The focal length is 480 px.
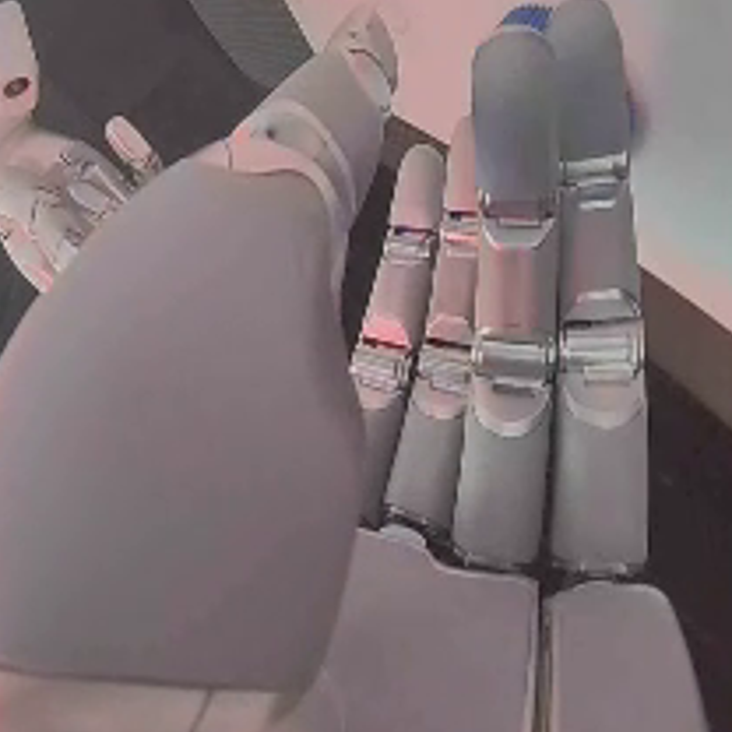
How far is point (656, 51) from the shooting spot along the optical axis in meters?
0.118

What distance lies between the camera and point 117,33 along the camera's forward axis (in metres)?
0.807

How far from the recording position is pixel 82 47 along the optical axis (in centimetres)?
78.3

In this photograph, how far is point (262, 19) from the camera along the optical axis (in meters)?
0.390

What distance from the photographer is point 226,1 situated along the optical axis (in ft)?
1.373

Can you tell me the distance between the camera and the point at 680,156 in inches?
5.57

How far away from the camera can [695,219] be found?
6.20 inches

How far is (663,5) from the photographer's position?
0.104 m
